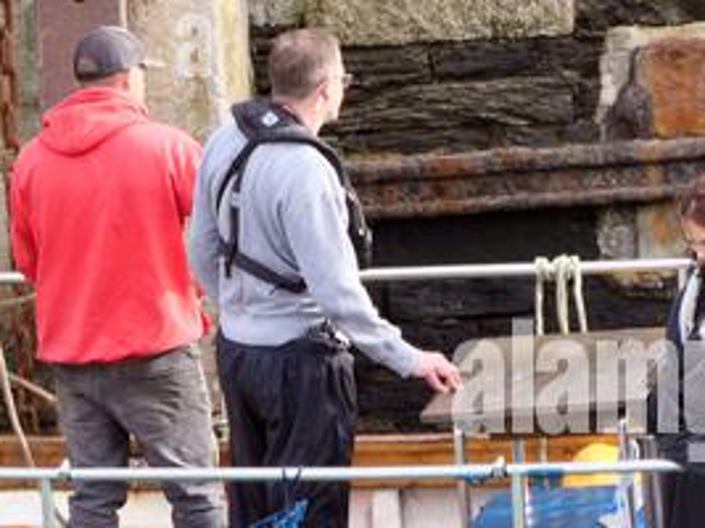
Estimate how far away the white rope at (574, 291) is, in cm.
1416.7
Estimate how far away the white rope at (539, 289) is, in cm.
1407.0
